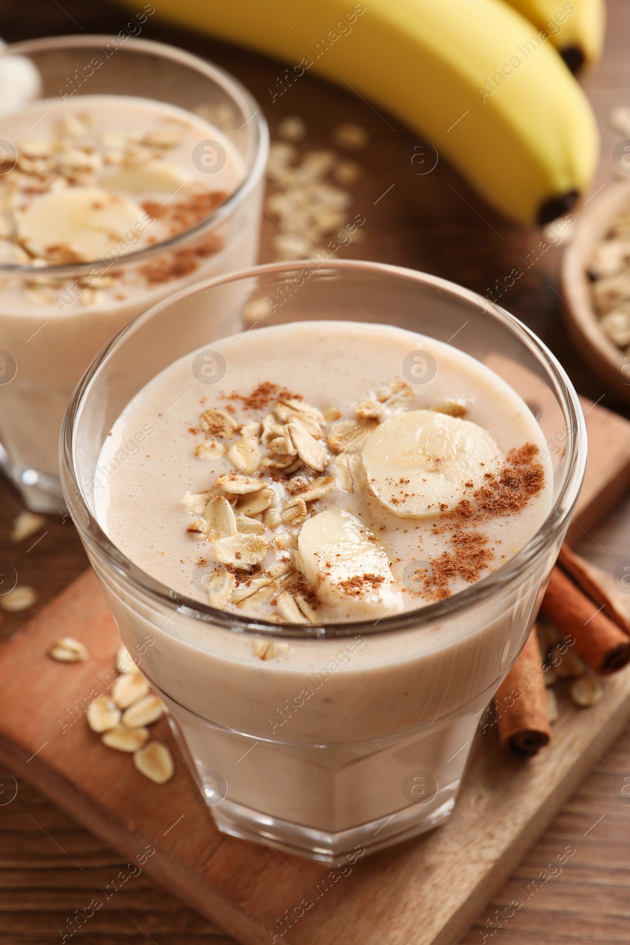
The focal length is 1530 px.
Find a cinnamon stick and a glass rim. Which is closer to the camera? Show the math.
Cinnamon stick: pixel (523, 702), depth ≈ 31.7 cm
Glass rim: pixel (362, 626), depth ≈ 23.7 cm
Compare the depths: 23.7 < 31.7
Answer: glass rim
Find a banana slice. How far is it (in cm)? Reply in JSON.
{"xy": [428, 461], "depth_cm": 27.5}
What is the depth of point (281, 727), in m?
0.264
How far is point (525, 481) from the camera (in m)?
0.273
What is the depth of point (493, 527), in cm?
26.6
